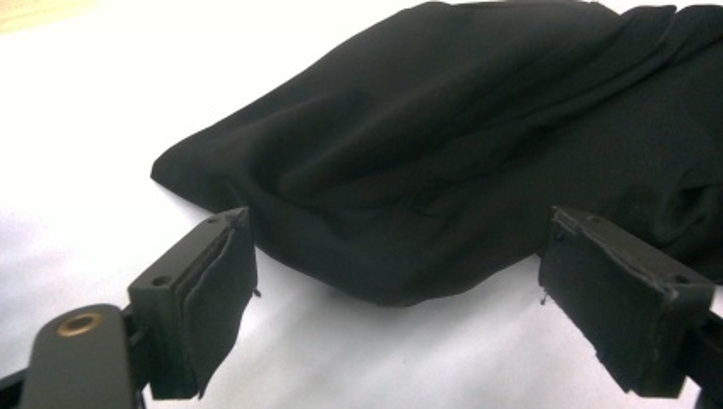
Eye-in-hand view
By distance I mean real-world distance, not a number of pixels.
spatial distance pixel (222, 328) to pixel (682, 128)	9.1 inches.
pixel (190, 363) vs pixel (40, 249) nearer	Pixel (190, 363).
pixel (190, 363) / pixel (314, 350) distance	2.7 inches.
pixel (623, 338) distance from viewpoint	2.7 inches.
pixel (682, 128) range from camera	7.4 inches.
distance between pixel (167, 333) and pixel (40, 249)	4.8 inches.
